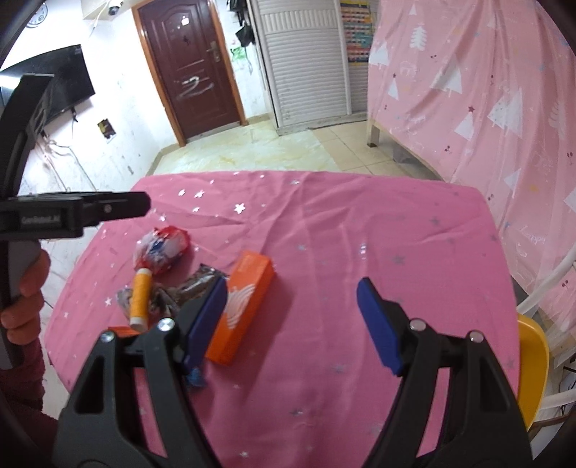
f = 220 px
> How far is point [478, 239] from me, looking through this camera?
It's 0.5 feet away.
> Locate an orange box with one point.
[245, 302]
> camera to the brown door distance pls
Roughly 6.1 feet from the viewpoint.
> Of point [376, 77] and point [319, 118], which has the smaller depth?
Point [376, 77].
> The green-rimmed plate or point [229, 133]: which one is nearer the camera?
I don't see the green-rimmed plate anywhere in the frame.
